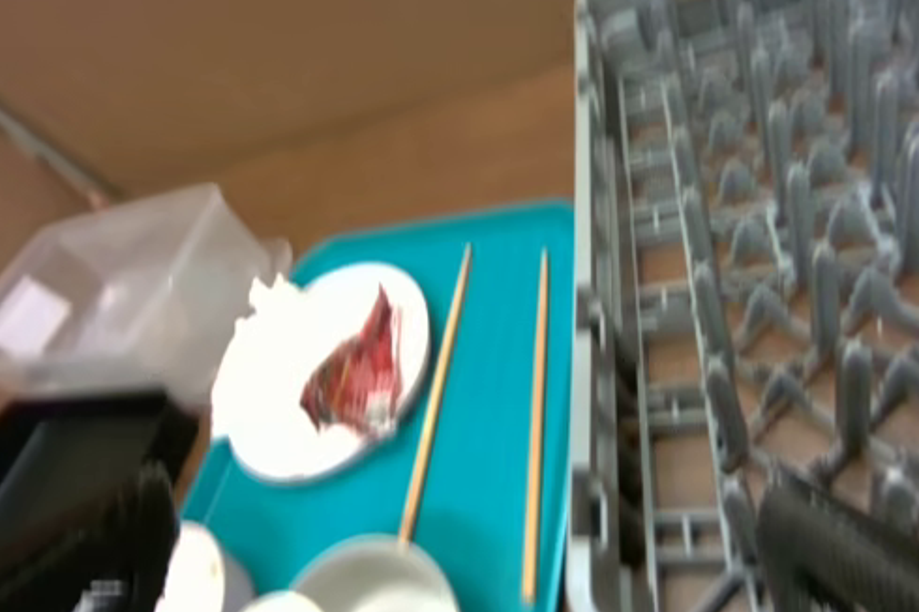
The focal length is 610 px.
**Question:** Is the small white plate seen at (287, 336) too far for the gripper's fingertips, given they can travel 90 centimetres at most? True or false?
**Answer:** false

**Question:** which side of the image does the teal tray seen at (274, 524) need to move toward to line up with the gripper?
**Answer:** right

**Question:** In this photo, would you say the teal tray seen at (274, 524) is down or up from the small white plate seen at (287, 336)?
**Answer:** down

